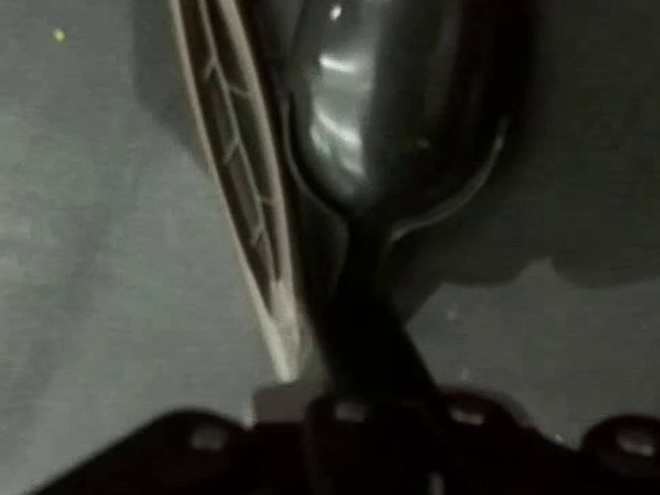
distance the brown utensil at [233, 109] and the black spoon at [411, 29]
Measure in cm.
Straight line: 3.5 cm.
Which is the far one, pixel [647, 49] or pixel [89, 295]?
It would be pixel [89, 295].
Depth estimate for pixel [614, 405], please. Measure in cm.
Around 19.2 cm.
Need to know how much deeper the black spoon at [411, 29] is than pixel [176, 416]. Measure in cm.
Roughly 2.6 cm.
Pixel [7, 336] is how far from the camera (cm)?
19.4 cm, roughly.
